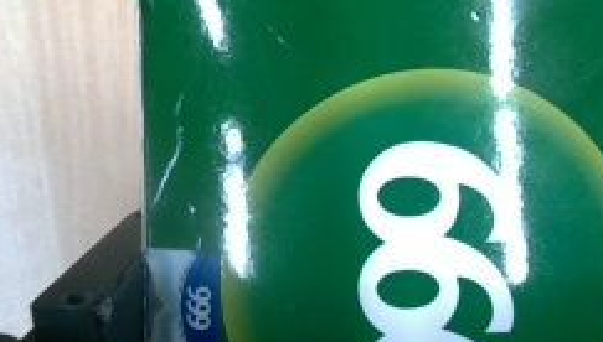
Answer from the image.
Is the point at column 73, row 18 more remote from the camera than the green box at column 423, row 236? yep
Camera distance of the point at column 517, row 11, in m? 0.069 meters
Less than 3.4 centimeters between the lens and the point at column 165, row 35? nope
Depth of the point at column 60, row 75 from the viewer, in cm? 21.6 centimeters
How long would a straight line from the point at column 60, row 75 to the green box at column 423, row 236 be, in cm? 18.4 centimeters
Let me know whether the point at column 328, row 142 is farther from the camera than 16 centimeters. nope
